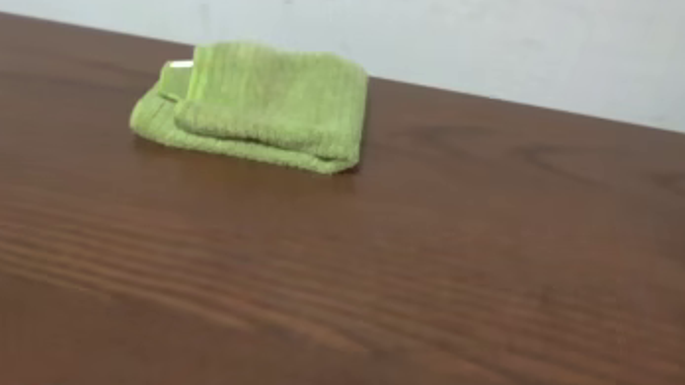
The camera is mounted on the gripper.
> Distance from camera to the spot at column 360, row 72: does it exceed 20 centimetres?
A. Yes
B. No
A.
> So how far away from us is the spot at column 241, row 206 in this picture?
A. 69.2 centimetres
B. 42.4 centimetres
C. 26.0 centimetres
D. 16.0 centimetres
B.
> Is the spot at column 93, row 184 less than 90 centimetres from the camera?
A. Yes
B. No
A.
